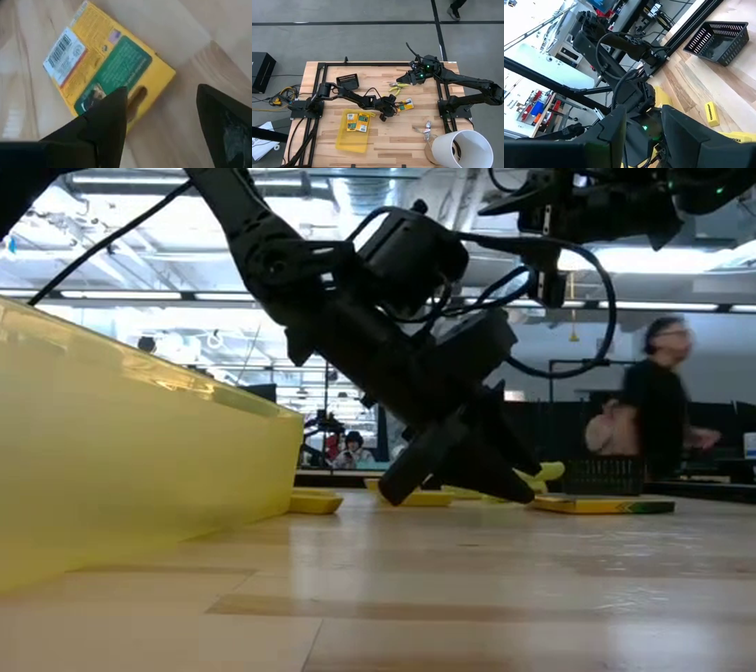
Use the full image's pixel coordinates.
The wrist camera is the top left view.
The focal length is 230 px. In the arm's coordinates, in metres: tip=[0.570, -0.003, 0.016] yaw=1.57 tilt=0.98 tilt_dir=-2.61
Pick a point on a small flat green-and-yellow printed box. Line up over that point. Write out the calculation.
Small flat green-and-yellow printed box: pixel (109, 70)
Where the gripper would land: (184, 101)
Gap right in the picture ≈ -0.047 m
Gap up in the picture ≈ 0.026 m
Picture right, in the arm's axes = (cos(yaw), sin(yaw)) = (cos(1.57), sin(1.57)) = (0.001, 1.000)
Picture up, in the arm's axes = (-sin(yaw), cos(yaw)) = (-1.000, 0.001)
Move = gap right × picture right + gap up × picture up = -0.047 × (0.001, 1.000) + 0.026 × (-1.000, 0.001) = (-0.026, -0.047) m
Goal = tip + move = (0.570, -0.003) + (-0.026, -0.047) = (0.544, -0.050) m
Length of the move = √((-0.026)² + (-0.047)²) = 0.054 m
Lined up before the move (within 0.02 m)? 0.054 ≥ 0.02, so no
